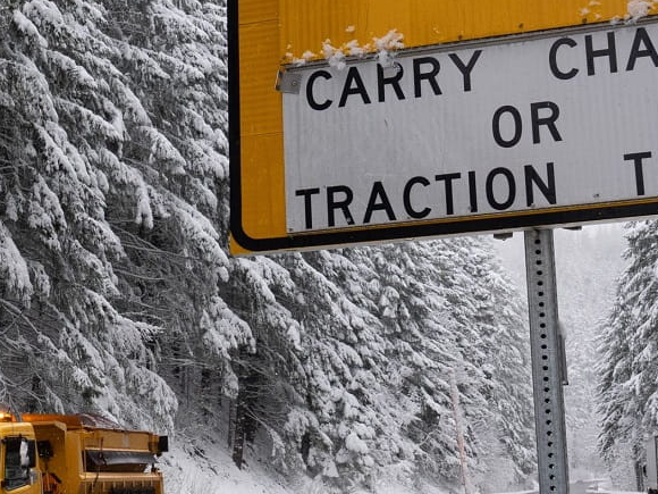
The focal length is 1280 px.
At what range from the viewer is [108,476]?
19514 millimetres

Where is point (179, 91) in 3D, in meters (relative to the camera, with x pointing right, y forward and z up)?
(-4.11, 34.65, 4.26)

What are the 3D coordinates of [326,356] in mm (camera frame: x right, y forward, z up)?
(-183, 45394, -3740)

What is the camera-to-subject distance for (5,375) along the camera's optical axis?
93.6ft

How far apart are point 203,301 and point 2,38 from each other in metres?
12.0

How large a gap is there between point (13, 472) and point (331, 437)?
30249 mm

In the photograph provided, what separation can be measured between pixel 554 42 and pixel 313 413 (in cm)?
4163

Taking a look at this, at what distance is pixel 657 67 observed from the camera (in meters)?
2.75

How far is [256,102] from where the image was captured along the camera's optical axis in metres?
3.04

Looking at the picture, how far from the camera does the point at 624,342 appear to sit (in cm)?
7467

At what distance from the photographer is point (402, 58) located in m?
2.94

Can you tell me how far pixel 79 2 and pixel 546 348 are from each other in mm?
27313

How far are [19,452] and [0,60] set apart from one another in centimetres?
1073

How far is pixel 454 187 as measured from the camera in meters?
2.85

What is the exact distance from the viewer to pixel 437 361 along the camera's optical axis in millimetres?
64177

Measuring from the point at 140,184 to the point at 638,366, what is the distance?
4059 centimetres

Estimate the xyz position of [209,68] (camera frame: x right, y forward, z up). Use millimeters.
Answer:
(-3254, 34212, 4820)

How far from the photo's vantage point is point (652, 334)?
62.2 meters
